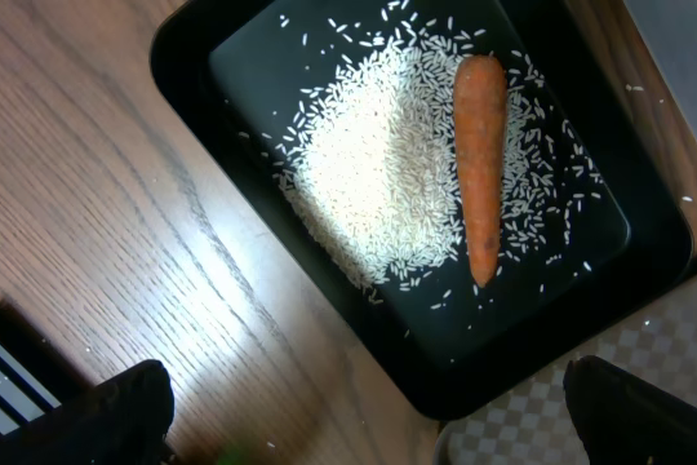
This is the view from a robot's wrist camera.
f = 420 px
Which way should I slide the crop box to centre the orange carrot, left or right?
right
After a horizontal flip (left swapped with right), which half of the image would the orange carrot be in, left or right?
left
